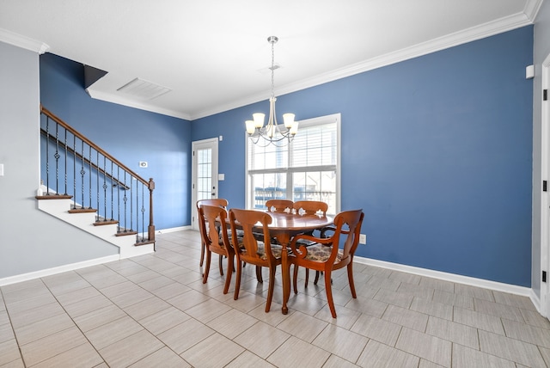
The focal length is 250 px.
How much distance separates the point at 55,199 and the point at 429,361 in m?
4.12

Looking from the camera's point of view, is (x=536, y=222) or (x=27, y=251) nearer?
(x=536, y=222)

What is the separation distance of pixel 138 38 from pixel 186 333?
309cm

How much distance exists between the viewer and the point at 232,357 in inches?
63.4

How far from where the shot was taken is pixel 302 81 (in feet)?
13.0

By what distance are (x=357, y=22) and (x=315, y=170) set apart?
1971 millimetres

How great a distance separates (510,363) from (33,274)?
452 centimetres

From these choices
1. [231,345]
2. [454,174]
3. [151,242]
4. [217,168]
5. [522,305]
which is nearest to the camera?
[231,345]

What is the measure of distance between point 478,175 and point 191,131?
557 centimetres

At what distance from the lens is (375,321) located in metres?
2.03

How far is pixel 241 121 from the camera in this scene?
4.95m

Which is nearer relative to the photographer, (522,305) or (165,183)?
(522,305)

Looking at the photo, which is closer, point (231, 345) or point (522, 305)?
point (231, 345)

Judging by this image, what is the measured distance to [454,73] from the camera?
282cm

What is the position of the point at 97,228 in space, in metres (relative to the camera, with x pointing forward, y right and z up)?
(3.49, -2.49, -0.62)

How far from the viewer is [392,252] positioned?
3211 mm

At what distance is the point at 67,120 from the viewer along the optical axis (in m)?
4.22

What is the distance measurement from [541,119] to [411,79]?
1340 millimetres

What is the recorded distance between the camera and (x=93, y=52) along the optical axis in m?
3.17

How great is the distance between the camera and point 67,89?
4.23 m

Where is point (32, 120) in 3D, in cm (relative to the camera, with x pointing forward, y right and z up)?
(295, -288, 75)

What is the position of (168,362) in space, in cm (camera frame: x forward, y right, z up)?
(156, -67, -112)

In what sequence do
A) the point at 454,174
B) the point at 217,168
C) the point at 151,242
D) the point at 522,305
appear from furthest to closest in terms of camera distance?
the point at 217,168 → the point at 151,242 → the point at 454,174 → the point at 522,305
